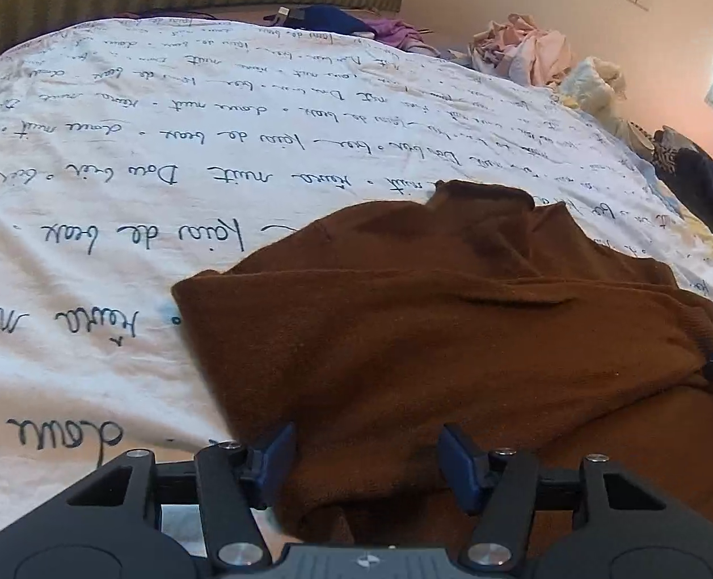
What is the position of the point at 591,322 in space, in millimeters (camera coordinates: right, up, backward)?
(157, -19, -252)

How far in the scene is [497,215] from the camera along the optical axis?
11.64 inches

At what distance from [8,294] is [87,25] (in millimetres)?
557

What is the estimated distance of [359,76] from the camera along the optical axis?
521mm

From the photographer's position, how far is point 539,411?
0.598ft

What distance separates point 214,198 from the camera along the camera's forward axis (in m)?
0.249

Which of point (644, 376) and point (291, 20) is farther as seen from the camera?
point (291, 20)

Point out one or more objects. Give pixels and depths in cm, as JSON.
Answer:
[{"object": "small brown knit sweater", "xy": [458, 338], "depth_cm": 20.3}]

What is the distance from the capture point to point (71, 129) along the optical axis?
0.262 meters

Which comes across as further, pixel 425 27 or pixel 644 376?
pixel 425 27

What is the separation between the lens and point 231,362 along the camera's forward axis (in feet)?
0.515

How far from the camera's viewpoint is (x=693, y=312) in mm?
311

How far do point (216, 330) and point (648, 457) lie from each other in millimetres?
239

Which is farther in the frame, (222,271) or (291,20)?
(291,20)

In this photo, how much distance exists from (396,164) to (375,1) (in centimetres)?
195.0

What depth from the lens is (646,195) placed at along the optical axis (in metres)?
0.555

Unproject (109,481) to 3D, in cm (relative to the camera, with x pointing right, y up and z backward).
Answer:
(-5.6, -4.1, -7.6)

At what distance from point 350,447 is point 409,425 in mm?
26
